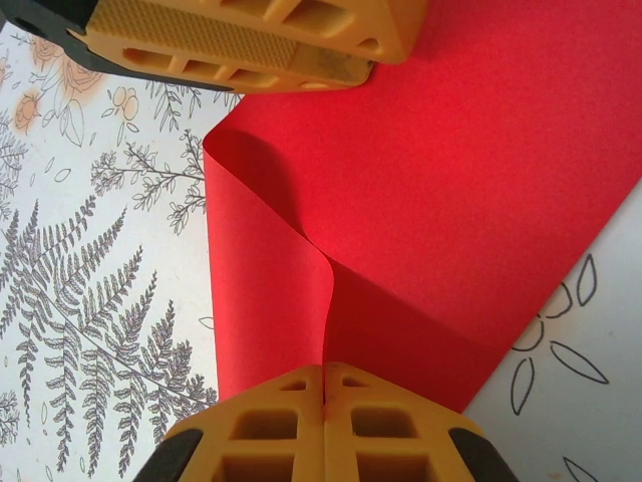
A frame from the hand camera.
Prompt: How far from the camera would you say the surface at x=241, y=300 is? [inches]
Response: 4.4

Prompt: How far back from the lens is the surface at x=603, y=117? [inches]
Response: 2.9

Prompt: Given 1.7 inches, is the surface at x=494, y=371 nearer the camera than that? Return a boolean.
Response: False

